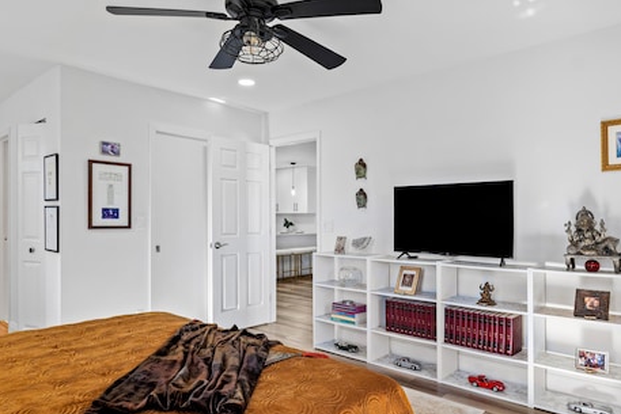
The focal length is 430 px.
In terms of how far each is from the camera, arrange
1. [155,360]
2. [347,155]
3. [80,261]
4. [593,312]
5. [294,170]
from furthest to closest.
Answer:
[294,170]
[347,155]
[80,261]
[593,312]
[155,360]

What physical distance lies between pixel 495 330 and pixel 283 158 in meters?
6.38

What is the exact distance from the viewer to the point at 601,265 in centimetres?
284

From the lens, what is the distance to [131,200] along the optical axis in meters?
4.10

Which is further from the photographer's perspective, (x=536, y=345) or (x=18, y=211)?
(x=18, y=211)

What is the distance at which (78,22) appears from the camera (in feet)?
9.78

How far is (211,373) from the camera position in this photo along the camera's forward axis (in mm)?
1590

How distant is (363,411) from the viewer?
1493mm

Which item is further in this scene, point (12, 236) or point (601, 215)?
point (12, 236)

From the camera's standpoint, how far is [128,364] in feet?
6.08

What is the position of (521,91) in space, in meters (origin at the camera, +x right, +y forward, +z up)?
(1.58, 3.25, 0.86)

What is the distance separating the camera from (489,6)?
8.73 feet

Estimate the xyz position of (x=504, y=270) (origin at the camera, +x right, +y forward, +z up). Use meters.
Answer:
(1.35, 2.94, -0.44)

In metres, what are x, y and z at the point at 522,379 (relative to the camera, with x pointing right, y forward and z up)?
(1.58, 3.10, -1.28)

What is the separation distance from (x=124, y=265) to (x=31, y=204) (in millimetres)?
1048

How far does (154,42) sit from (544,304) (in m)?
3.39

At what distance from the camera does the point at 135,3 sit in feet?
8.94

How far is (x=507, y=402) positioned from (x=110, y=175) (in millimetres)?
3709

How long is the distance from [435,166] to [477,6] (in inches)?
53.0

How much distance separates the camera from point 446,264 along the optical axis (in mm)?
3258

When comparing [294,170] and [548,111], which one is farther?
[294,170]

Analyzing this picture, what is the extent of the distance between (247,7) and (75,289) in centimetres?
279

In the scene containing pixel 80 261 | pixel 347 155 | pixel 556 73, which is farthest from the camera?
pixel 347 155
